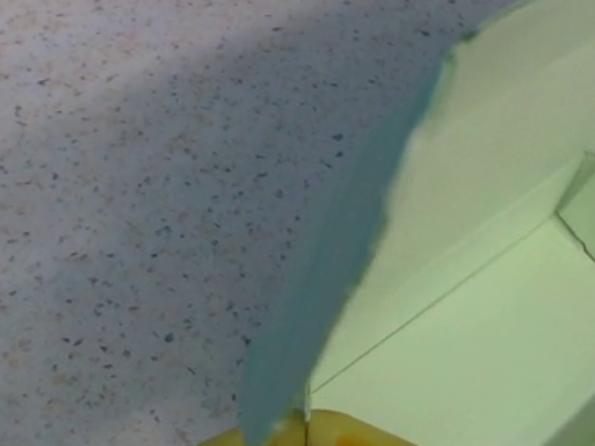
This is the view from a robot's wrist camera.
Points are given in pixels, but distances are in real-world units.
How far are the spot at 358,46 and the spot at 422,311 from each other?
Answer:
13.7 centimetres
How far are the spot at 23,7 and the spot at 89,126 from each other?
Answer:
8.5 centimetres
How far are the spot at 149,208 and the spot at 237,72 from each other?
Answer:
8.0 centimetres
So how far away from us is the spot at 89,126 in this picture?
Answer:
27.2 centimetres
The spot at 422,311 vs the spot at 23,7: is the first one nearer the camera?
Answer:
yes
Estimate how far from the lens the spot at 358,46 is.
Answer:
30.1 centimetres
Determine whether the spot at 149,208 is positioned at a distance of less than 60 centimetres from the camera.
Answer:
yes
